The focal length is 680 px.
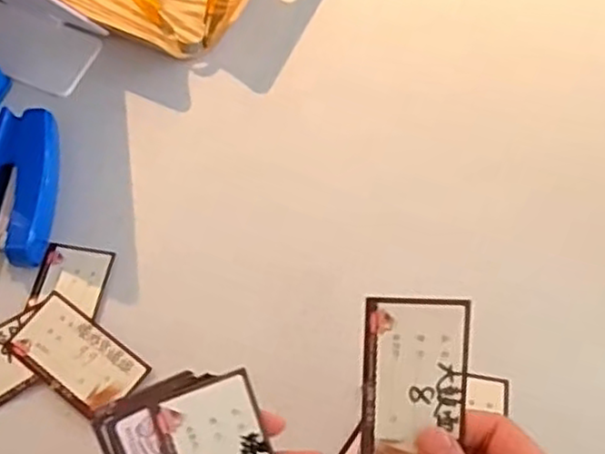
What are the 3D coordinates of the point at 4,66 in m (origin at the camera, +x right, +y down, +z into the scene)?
(-0.236, -0.127, 0.532)

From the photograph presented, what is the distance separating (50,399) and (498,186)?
392 millimetres

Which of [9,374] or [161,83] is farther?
[161,83]

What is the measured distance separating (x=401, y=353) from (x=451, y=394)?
3.1cm

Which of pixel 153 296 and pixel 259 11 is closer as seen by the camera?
pixel 153 296

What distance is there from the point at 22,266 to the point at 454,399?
301 millimetres

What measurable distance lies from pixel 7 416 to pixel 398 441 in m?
0.250

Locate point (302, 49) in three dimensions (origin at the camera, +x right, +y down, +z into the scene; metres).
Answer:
(0.000, -0.144, 0.561)

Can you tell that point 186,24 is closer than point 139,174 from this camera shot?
No

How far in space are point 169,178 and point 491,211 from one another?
0.272 m

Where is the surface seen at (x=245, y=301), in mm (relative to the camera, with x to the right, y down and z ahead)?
(-39, 51, 463)

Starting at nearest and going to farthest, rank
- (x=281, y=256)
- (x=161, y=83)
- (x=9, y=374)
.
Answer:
(x=9, y=374), (x=281, y=256), (x=161, y=83)

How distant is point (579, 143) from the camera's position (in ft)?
1.965

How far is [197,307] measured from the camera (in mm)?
459

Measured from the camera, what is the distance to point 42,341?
17.08 inches

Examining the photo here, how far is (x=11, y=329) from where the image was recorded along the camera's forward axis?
437 millimetres

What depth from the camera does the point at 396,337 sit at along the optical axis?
32.7cm

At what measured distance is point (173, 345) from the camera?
0.445 meters

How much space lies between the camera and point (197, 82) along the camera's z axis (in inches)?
21.26

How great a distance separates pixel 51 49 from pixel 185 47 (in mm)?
110

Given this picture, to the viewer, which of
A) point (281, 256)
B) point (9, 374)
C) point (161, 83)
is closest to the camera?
point (9, 374)

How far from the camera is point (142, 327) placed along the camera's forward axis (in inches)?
17.59

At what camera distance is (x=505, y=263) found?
590 millimetres
